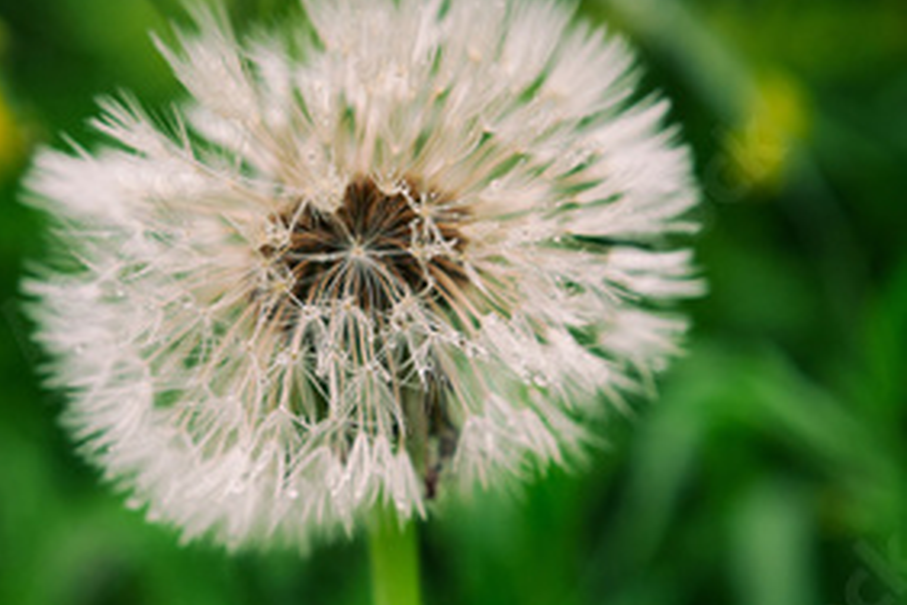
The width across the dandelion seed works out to 46 mm.
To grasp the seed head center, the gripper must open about 13 mm.
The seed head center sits 152 mm from the camera.
